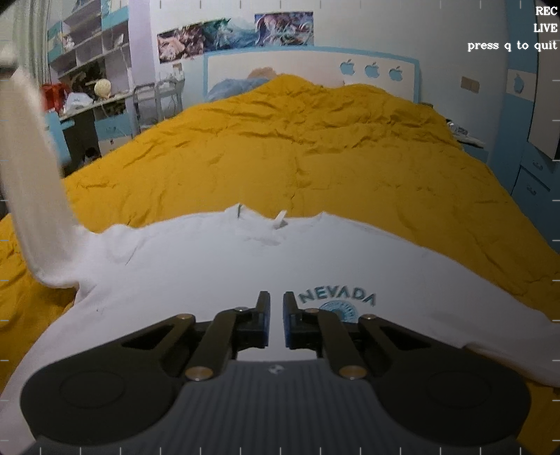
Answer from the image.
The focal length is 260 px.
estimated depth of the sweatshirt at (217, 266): 14 in
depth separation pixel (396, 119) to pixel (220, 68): 20 in
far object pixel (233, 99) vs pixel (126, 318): Pixel (233, 99)
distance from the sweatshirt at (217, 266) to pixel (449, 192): 23 in
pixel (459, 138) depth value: 49 in
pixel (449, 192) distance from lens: 22 in
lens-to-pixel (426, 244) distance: 15 in
